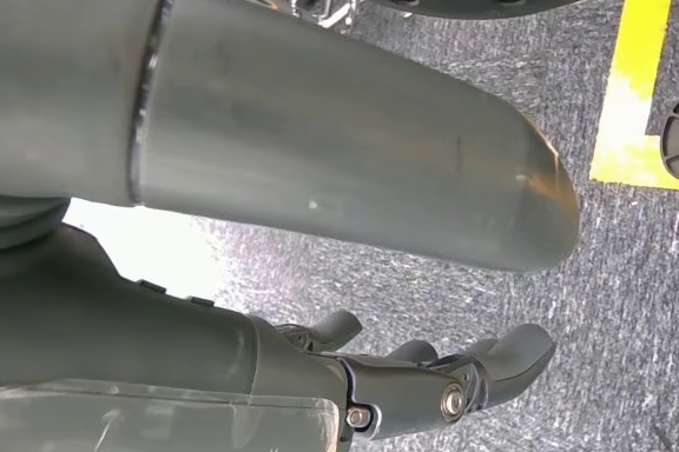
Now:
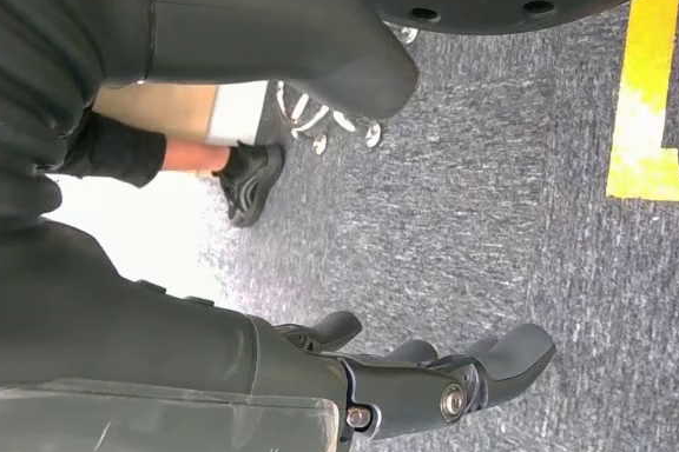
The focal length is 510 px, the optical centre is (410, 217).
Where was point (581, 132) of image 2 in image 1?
[570, 115]
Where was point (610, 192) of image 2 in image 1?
[593, 176]
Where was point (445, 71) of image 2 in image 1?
[441, 47]
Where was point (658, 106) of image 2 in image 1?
[645, 93]
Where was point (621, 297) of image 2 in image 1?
[597, 277]
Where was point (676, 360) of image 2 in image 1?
[643, 340]
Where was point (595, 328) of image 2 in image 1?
[570, 306]
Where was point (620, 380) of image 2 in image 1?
[590, 357]
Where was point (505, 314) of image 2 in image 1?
[485, 289]
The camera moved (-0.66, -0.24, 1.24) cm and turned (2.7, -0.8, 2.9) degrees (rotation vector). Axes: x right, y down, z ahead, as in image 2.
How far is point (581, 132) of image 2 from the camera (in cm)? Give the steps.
In image 1: (570, 115)
Lens distortion: small
With the camera's turn undone = (570, 115) rotated by (-2.7, 0.8, -2.9) degrees = (572, 131)
Disparity in x = 572 − 581 = -9 px, too small to triangulate
Depth by eye ≈ 53.4 cm
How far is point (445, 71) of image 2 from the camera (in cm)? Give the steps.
In image 1: (441, 47)
Lens distortion: small
With the camera's turn undone = (441, 47) rotated by (-2.7, 0.8, -2.9) degrees = (440, 72)
Disparity in x = 440 − 445 = -5 px, too small to triangulate
Depth by eye ≈ 69.9 cm
